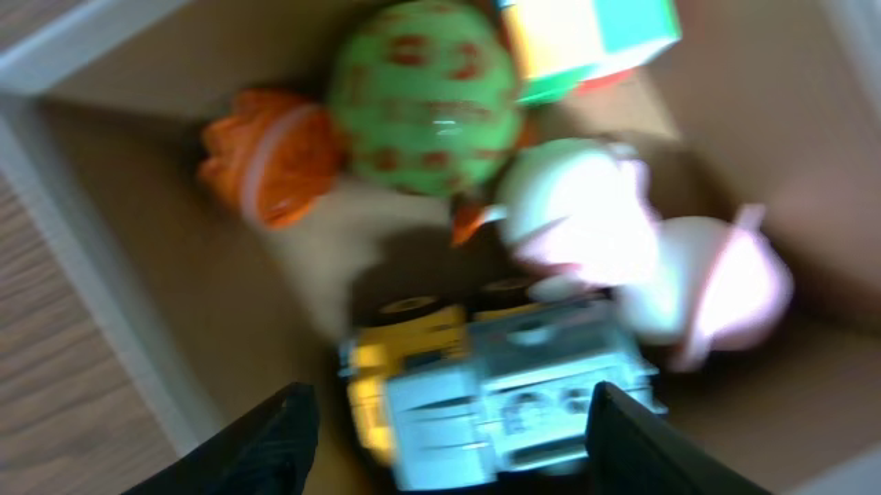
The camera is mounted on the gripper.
What is the separation between the fingertips and the glossy lime-green ball?
Options: 180 millimetres | 90 millimetres | 64 millimetres | 128 millimetres
90 millimetres
